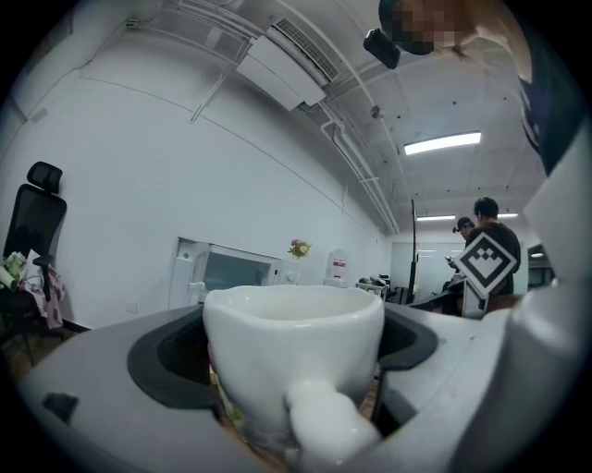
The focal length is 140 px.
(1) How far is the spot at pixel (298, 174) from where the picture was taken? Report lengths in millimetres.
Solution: 1869 mm
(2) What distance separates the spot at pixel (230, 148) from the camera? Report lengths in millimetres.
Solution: 1216 mm
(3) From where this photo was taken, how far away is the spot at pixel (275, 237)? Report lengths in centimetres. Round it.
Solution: 159 cm
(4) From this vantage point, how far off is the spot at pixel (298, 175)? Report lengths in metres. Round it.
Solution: 1.87 m
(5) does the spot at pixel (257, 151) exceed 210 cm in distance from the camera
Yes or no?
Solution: no
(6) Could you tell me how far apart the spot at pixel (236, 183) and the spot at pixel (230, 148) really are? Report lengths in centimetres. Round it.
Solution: 39 cm
